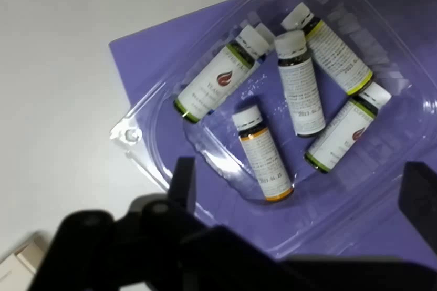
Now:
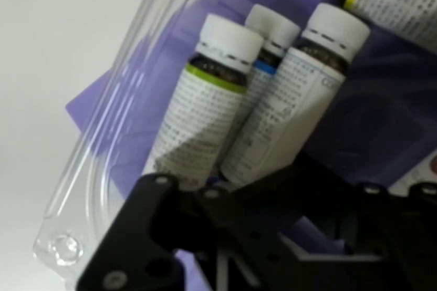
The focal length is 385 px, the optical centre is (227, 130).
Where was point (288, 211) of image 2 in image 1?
on the gripper
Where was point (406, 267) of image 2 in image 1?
on the gripper
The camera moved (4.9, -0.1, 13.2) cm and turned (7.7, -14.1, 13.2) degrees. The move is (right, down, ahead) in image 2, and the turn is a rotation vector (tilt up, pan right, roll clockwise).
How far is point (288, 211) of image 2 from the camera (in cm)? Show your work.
Same point in image 1: it moves with the camera, so can't triangulate
Estimated depth ≈ 10.6 cm
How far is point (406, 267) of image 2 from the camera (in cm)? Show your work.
Same point in image 1: it moves with the camera, so can't triangulate
Estimated depth ≈ 8.2 cm
